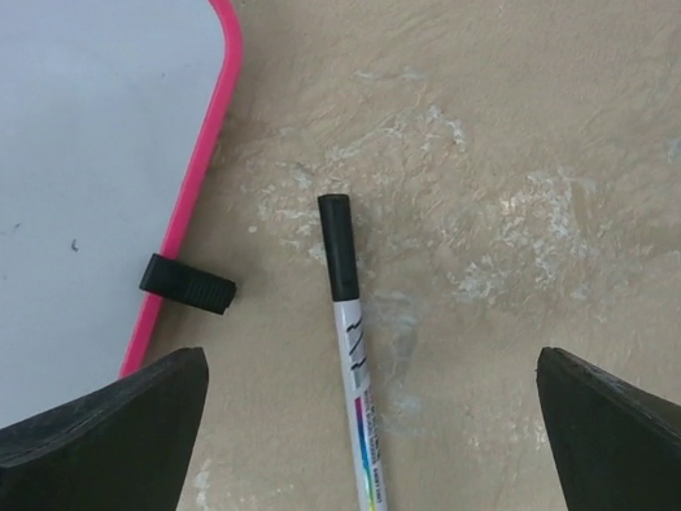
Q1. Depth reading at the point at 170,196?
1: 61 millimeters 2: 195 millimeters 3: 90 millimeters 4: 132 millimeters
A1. 2: 195 millimeters

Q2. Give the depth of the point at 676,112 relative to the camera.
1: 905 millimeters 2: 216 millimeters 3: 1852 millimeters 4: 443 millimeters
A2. 2: 216 millimeters

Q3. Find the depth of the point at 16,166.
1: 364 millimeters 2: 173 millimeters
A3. 2: 173 millimeters

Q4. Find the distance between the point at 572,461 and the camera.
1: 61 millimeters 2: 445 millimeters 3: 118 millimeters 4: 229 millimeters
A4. 3: 118 millimeters

